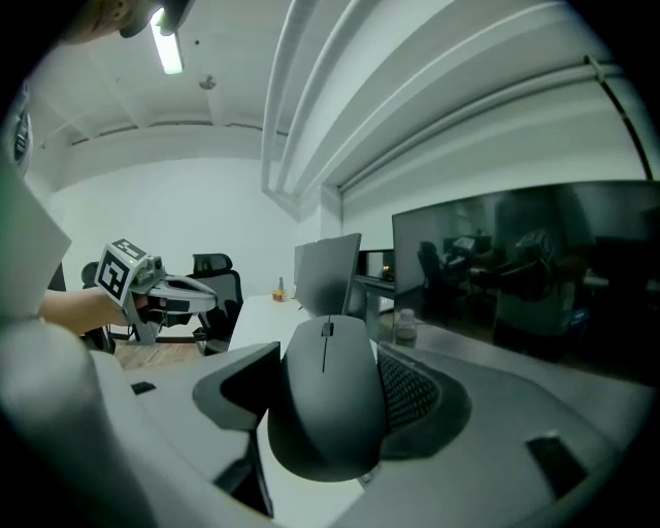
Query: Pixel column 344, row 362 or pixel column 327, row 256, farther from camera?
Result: Pixel column 327, row 256.
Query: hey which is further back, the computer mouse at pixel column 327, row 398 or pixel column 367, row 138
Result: Pixel column 367, row 138.
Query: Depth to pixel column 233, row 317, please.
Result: 107.9 cm.
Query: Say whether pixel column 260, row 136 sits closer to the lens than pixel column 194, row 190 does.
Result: No.
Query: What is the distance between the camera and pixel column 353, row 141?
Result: 80.7 cm.
